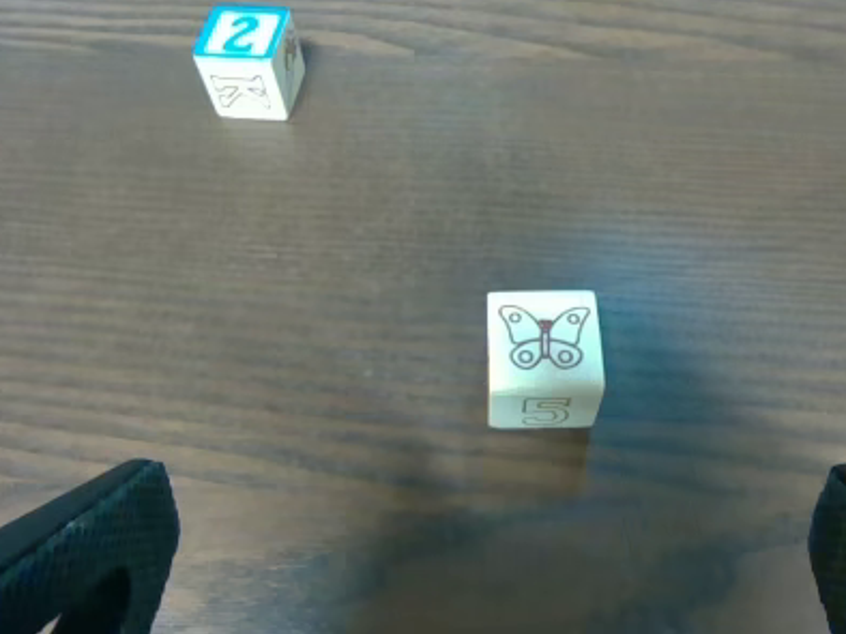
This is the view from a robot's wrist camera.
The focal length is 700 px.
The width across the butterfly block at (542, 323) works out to 2.9 centimetres.
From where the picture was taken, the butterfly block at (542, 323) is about 18.6 centimetres away.
